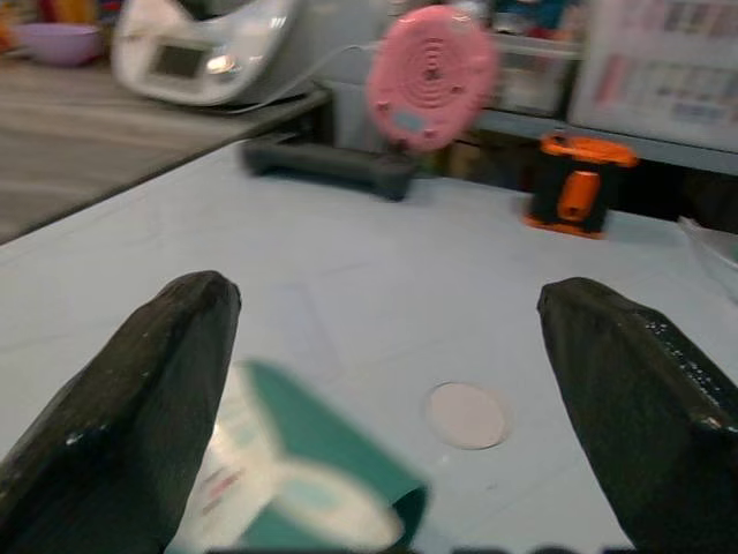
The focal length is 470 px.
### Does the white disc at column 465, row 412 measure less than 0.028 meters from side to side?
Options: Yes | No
No

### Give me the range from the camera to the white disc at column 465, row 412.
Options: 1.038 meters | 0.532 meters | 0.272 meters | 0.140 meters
0.272 meters

